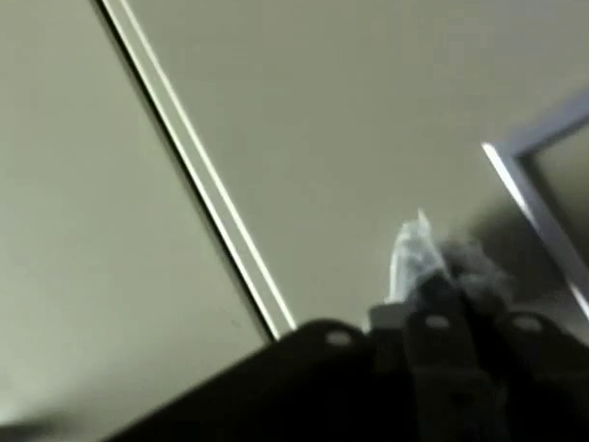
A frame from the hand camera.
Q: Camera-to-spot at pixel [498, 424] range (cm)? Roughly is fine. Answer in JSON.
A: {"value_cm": 9}
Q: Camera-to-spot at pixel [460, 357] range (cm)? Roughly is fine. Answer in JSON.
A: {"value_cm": 11}
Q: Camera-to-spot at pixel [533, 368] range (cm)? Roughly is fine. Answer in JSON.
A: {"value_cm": 11}
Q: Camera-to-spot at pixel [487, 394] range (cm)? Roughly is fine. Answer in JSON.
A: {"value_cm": 10}
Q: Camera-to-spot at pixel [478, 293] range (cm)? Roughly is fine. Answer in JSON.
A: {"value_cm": 14}
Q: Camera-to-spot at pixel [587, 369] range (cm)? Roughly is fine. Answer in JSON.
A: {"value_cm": 11}
